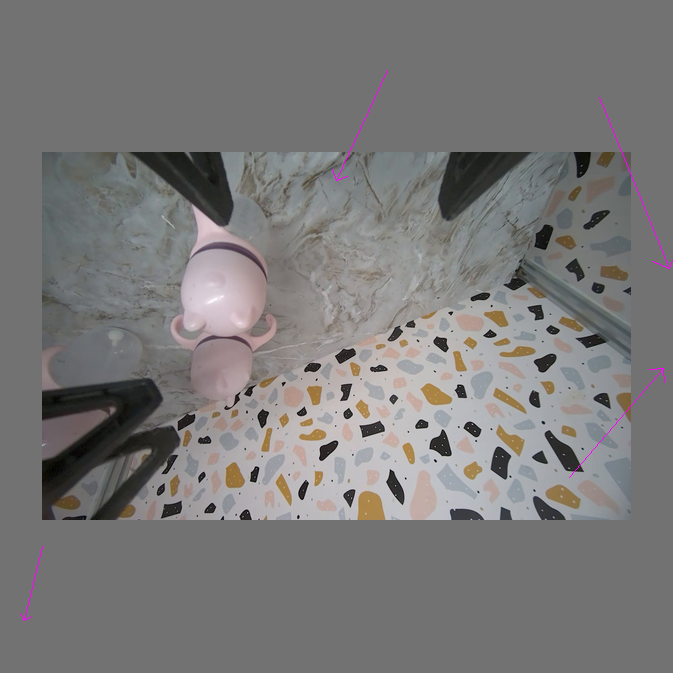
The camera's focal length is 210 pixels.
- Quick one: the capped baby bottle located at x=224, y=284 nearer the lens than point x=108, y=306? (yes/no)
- Yes.
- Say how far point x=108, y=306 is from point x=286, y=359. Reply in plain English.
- Measured in 3D, the distance from point x=108, y=306 to point x=286, y=359 is 32.8 cm.
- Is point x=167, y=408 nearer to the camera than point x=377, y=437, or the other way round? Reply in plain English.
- Point x=377, y=437 and point x=167, y=408 differ in depth, and the closer of them is point x=377, y=437.
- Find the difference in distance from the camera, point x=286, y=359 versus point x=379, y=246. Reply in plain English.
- The front-to-back separation from point x=379, y=246 back to point x=286, y=359 is 15.9 cm.
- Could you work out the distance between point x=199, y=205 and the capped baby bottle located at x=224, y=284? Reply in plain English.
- Between point x=199, y=205 and the capped baby bottle located at x=224, y=284, the distance is 9.6 cm.
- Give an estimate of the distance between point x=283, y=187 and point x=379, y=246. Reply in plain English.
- Measured in 3D, the distance from point x=283, y=187 to point x=379, y=246 is 18.1 cm.
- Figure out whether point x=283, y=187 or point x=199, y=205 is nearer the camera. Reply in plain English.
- Of the two, point x=199, y=205 and point x=283, y=187, the one nearest the camera is point x=199, y=205.
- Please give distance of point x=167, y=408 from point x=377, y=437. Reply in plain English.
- The straight-line distance between point x=167, y=408 and point x=377, y=437 is 55.3 cm.
